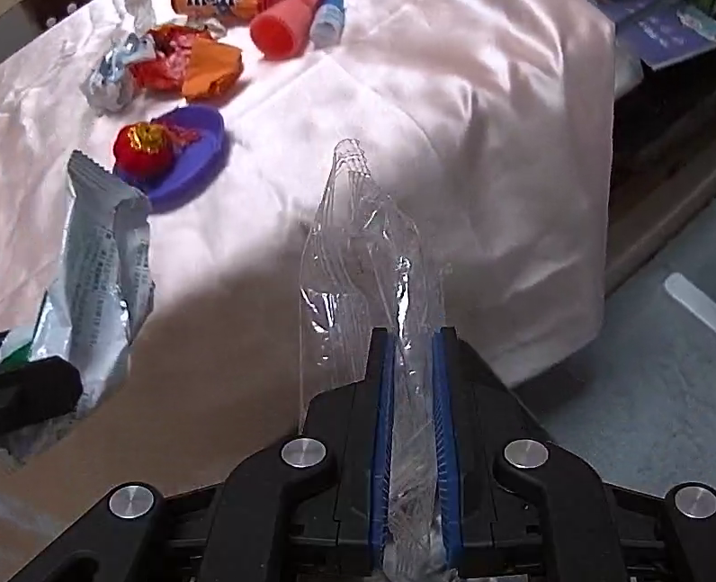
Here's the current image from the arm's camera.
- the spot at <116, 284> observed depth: 17.8 cm
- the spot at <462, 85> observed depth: 27.9 cm
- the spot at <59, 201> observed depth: 33.5 cm
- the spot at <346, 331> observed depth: 12.5 cm
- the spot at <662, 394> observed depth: 52.6 cm
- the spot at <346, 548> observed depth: 7.0 cm
